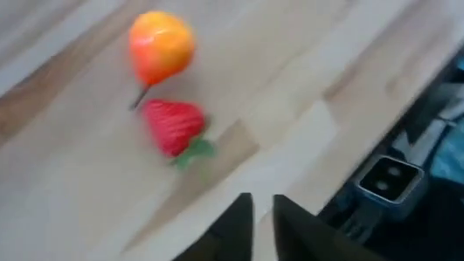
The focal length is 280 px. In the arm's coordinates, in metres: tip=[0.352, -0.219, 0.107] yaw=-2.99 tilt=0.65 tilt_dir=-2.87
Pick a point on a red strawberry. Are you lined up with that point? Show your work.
Red strawberry: pixel (174, 125)
Going straight down, the gripper lands at: (166, 159)
Gap right in the image: about -0.005 m, after correcting for the viewing angle (in raw pixels, the point is right of the landing spot)
Gap up in the image: about 0.025 m
Image right, in the arm's axes = (cos(yaw), sin(yaw)) = (cos(-2.99), sin(-2.99)) = (-0.989, -0.151)
Image up, in the arm's axes = (-sin(yaw), cos(yaw)) = (0.151, -0.989)
Move = gap right * image right + gap up * image up = -0.005 * (-0.989, -0.151) + 0.025 * (0.151, -0.989) = (0.009, -0.024) m
Goal = tip + move = (0.352, -0.219) + (0.009, -0.024) = (0.361, -0.243) m
Distance to move = sqrt(0.009^2 + (-0.024)^2) = 0.026 m
Lined up (within 0.02 m)? 0.026 >= 0.02, so no
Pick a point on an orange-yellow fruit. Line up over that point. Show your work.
Orange-yellow fruit: pixel (161, 45)
Going straight down, the gripper lands at: (166, 159)
Gap right in the image: about -0.011 m
Gap up in the image: about 0.063 m
Image right, in the arm's axes = (cos(yaw), sin(yaw)) = (cos(-2.99), sin(-2.99)) = (-0.989, -0.151)
Image up, in the arm's axes = (-sin(yaw), cos(yaw)) = (0.151, -0.989)
Move = gap right * image right + gap up * image up = -0.011 * (-0.989, -0.151) + 0.063 * (0.151, -0.989) = (0.020, -0.061) m
Goal = tip + move = (0.352, -0.219) + (0.020, -0.061) = (0.372, -0.280) m
Distance to move = sqrt(0.020^2 + (-0.061)^2) = 0.064 m
Lined up before the move (within 0.02 m)? 0.064 >= 0.02, so no
